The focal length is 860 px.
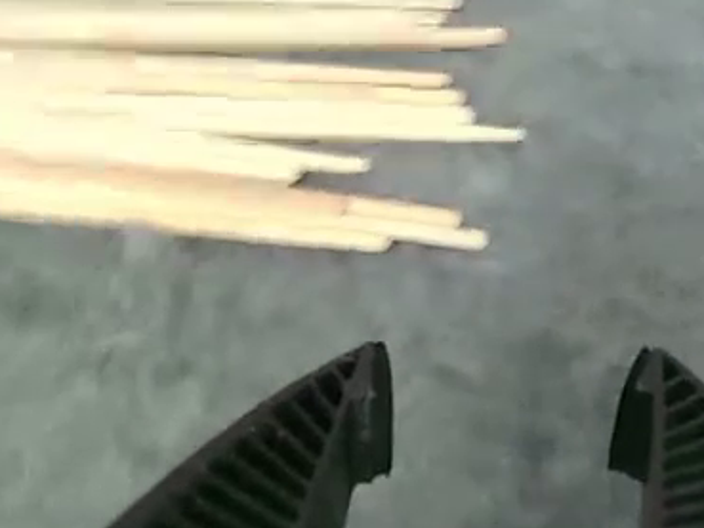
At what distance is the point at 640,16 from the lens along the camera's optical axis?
0.934ft

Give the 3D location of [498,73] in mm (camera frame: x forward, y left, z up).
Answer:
(269, -46, 60)

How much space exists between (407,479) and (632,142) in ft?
0.422

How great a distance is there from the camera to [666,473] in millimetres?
101

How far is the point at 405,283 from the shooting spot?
247mm

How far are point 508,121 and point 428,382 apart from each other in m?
0.086

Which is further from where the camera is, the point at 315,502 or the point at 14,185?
the point at 14,185

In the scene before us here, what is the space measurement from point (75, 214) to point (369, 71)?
92mm

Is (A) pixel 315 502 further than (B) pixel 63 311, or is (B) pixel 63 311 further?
(B) pixel 63 311

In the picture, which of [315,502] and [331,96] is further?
[331,96]

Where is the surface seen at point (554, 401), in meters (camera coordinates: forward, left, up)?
(0.247, -0.058, -0.040)

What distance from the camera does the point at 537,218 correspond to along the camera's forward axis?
0.259 meters

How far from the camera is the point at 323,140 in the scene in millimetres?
253

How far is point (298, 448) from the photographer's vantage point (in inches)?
4.26

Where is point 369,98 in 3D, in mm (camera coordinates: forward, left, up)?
(257, -5, 50)

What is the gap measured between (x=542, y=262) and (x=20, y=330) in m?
0.144

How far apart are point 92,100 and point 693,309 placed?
186 millimetres

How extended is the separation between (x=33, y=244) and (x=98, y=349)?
0.032 m

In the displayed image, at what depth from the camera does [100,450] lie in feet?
0.734

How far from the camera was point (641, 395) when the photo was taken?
0.116 meters

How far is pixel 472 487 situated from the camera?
9.35 inches
